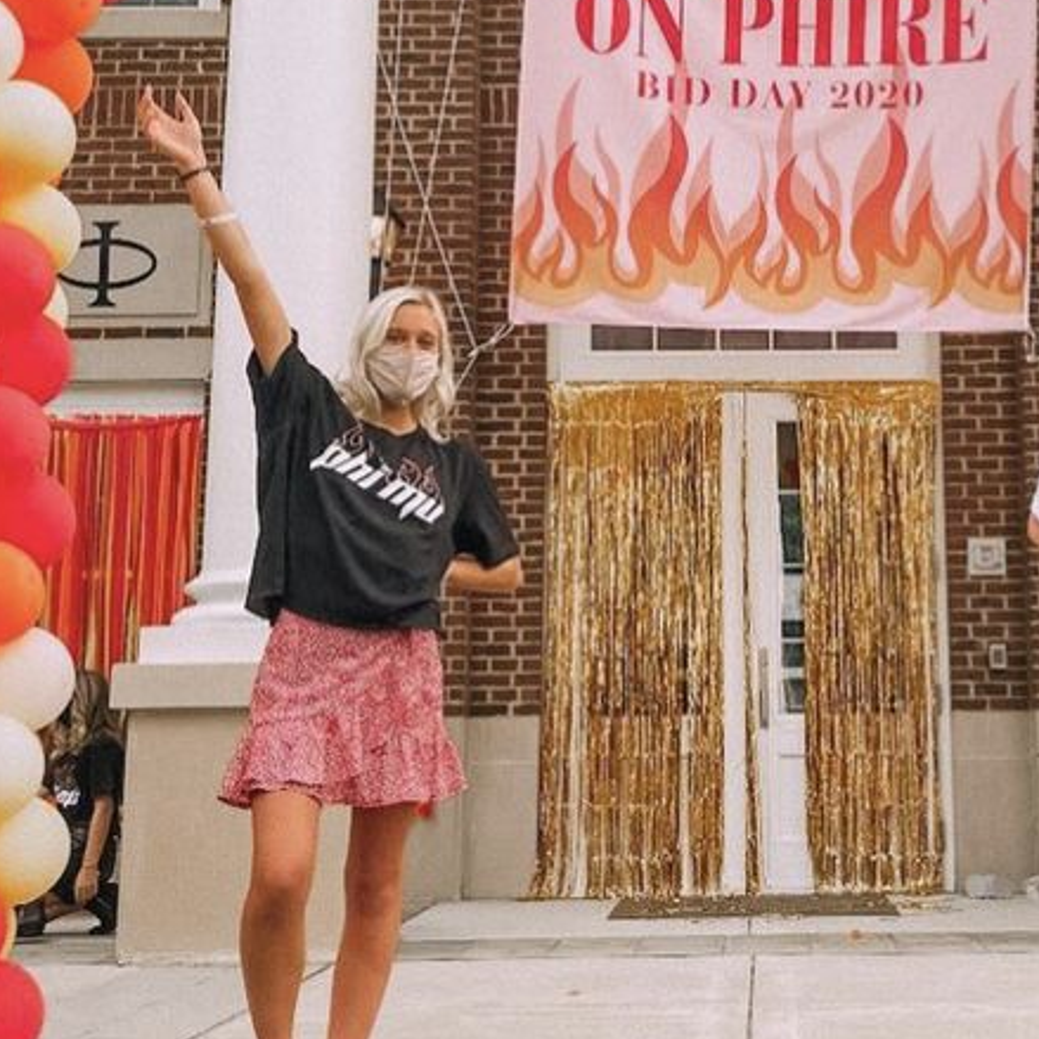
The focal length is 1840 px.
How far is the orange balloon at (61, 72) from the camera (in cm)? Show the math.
Opposite edges: (72, 39), (73, 115)
Real span ≈ 16.3 cm
Apparent span = √((73 − 72)² + (115 − 39)²) = 76 px
Depth = focal length × real span / apparent span = 1840 × 16.3 / 76 = 394.6 cm
